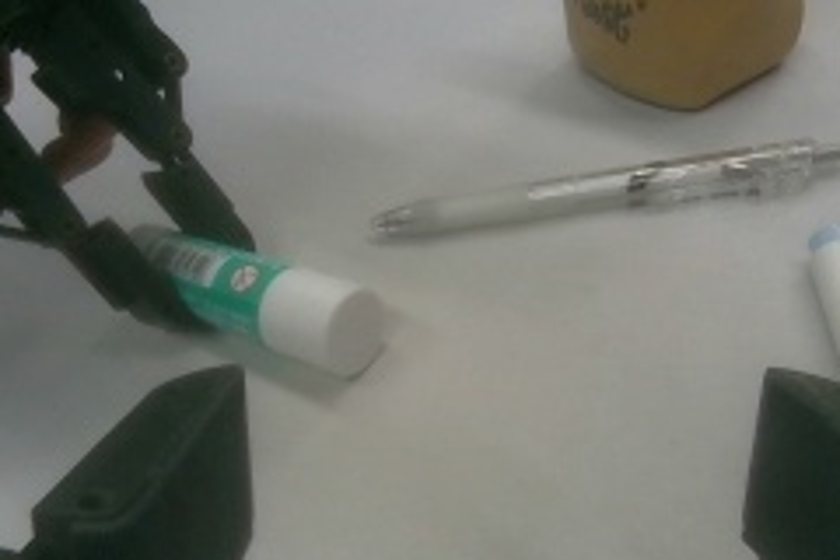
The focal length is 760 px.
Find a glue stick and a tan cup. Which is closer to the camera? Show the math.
Glue stick: at (313, 316), depth ≈ 20.4 cm
Tan cup: at (680, 5), depth ≈ 24.1 cm
Comparison: 20.4 < 24.1
Closer to the camera: glue stick
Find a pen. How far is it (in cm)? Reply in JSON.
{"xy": [768, 169], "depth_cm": 22.9}
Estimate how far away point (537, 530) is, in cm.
17.3
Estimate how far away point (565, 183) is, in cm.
24.4
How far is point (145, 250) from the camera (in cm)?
25.0
